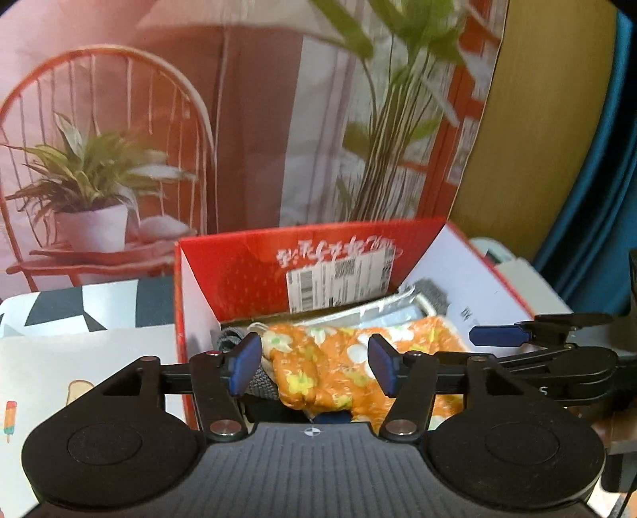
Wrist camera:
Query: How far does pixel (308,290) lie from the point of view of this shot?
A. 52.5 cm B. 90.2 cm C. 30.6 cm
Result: C.
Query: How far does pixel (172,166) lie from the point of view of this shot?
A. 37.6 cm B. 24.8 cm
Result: A.
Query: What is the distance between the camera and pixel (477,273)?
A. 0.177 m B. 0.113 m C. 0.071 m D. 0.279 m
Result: D.
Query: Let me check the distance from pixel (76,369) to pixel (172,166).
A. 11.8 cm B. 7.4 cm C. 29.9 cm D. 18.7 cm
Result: C.
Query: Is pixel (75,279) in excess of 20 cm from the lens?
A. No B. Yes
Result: B.
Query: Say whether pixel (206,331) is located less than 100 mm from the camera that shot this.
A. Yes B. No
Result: B.
